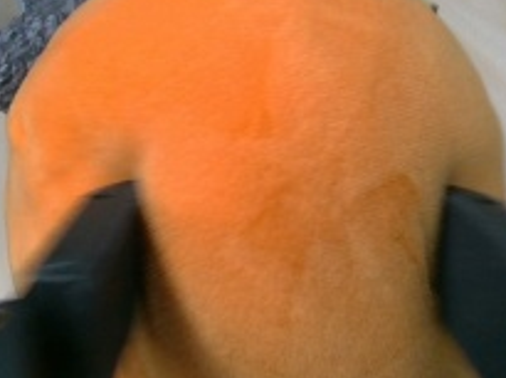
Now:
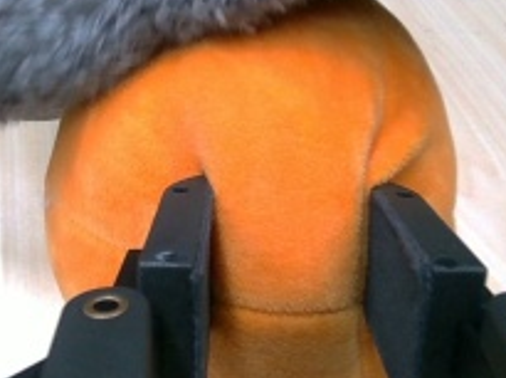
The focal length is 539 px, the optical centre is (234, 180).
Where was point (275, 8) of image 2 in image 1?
moved
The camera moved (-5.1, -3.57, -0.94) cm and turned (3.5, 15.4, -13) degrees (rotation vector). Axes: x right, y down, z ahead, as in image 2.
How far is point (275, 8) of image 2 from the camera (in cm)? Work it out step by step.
Match in image 1: it moved, so can't triangulate
Depth by eye ≈ 9.0 cm
